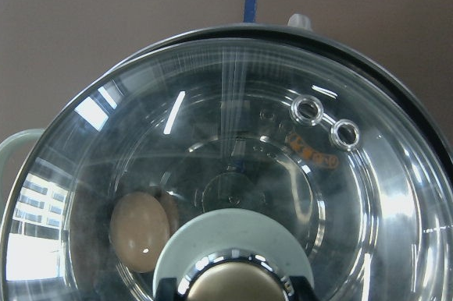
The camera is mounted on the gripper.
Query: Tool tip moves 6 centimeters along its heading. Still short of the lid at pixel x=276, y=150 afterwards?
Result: yes
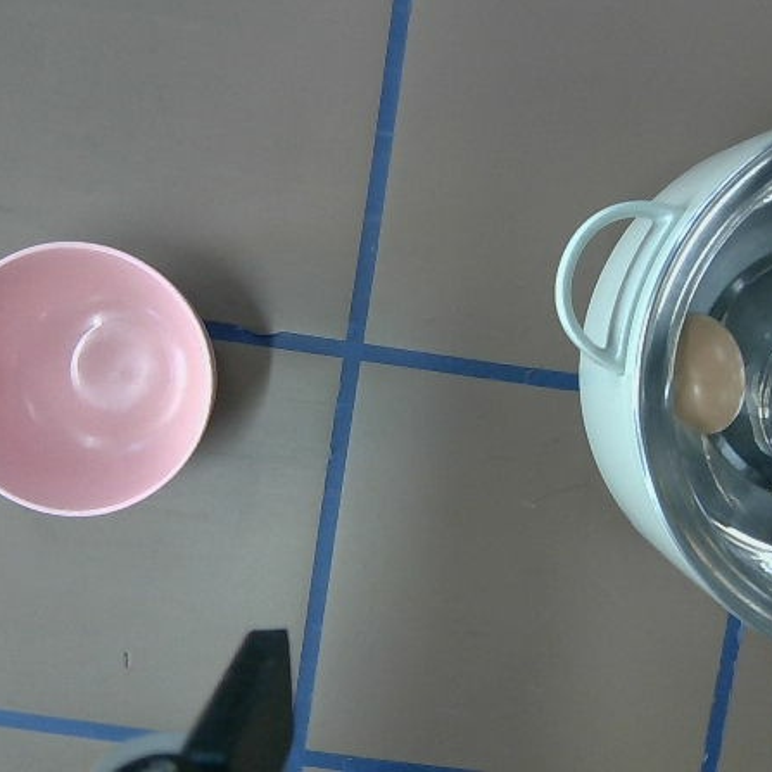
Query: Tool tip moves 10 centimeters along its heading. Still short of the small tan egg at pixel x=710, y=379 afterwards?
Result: yes
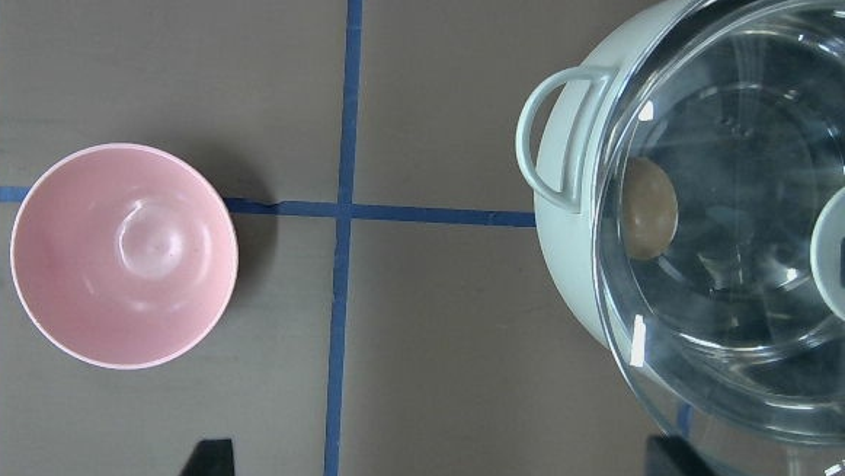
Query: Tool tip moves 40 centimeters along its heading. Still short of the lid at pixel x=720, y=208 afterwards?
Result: no
